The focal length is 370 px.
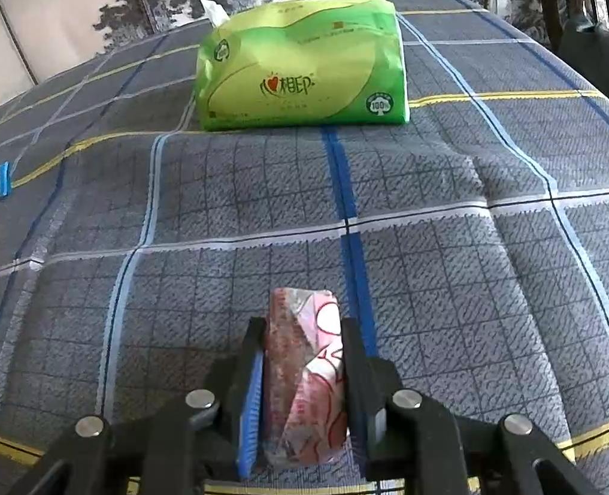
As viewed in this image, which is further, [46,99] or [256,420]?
[46,99]

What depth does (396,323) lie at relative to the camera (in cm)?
13.0

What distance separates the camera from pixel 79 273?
0.545 feet

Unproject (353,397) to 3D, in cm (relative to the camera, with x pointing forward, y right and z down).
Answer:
(8.4, 1.2, 3.7)

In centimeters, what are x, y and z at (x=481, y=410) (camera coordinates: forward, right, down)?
(10.3, 5.9, 5.4)

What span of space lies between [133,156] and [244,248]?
111mm

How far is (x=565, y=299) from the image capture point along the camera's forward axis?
119mm

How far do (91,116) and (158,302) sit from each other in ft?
0.87

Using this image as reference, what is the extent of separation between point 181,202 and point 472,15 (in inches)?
15.39

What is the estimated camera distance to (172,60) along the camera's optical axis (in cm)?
35.8

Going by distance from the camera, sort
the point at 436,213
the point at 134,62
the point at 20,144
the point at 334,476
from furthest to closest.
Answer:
1. the point at 134,62
2. the point at 20,144
3. the point at 436,213
4. the point at 334,476

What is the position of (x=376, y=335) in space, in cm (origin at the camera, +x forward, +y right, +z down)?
(12.9, 2.6, 3.2)

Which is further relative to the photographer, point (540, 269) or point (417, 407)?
point (540, 269)

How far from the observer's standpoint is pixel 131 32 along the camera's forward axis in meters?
0.82

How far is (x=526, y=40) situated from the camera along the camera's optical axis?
0.921 ft

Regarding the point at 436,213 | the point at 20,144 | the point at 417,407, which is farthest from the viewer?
the point at 20,144

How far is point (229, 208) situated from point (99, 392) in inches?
4.11

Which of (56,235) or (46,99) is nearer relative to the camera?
(56,235)

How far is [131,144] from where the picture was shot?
0.22 m

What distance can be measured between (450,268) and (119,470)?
0.13 metres

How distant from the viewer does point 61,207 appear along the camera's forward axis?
21.2 centimetres

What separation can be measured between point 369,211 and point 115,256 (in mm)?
126

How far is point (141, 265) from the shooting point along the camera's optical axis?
6.42 inches
